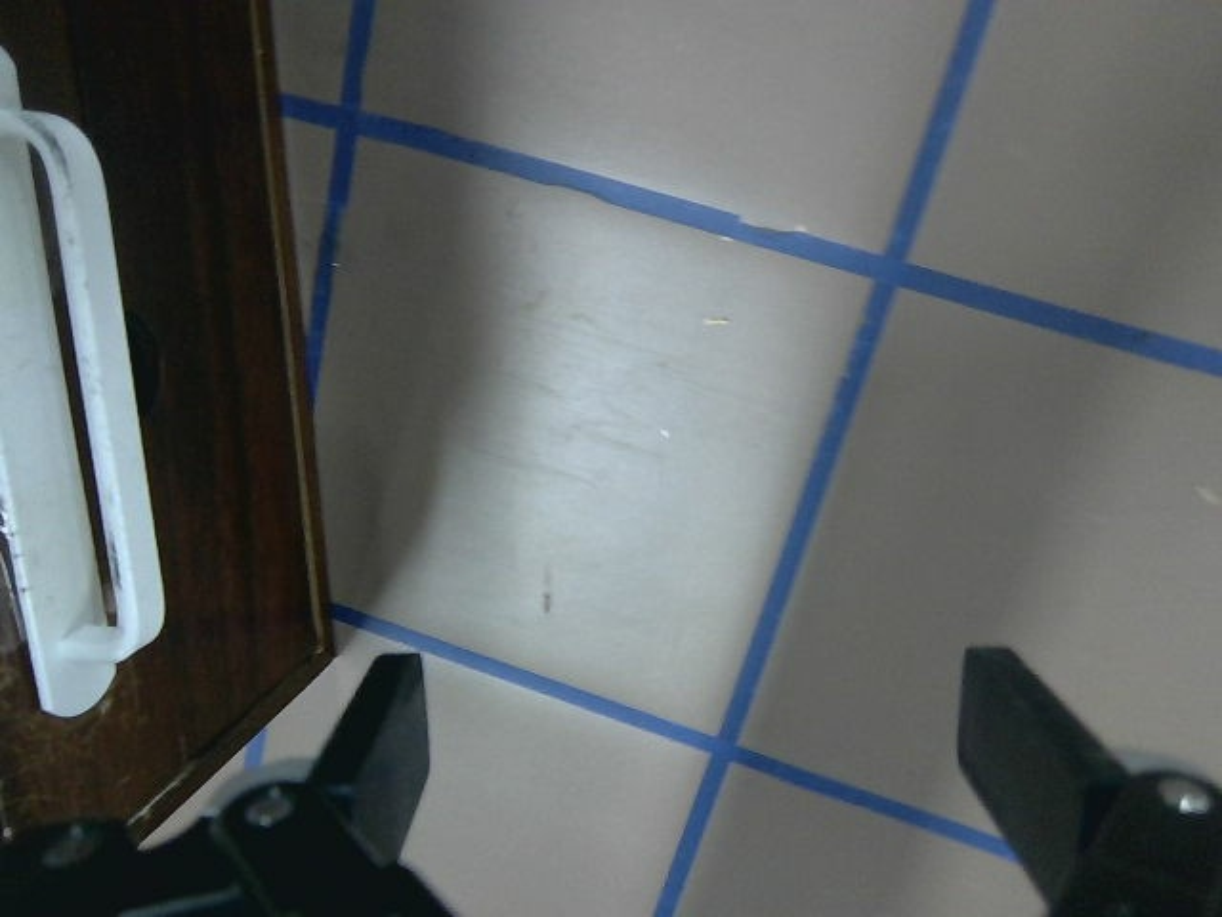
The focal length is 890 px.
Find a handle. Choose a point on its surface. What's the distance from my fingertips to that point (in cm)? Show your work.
Where the fingertips would meet: at (690, 672), depth: about 15.9 cm
Handle: at (79, 648), depth: about 27.5 cm
Forward = object depth - fingertip depth = 27.5 - 15.9 = 11.6 cm
Right of the fingertips: about -18.1 cm
Down from the fingertips: about 2.1 cm
Straight-line distance = sqrt(forward^2 + right^2 + down^2) = sqrt(11.6^2 + (-18.1)^2 + 2.1^2) = 21.6 cm
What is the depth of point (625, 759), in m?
0.440
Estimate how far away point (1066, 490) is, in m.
0.364
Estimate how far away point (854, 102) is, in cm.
34.1
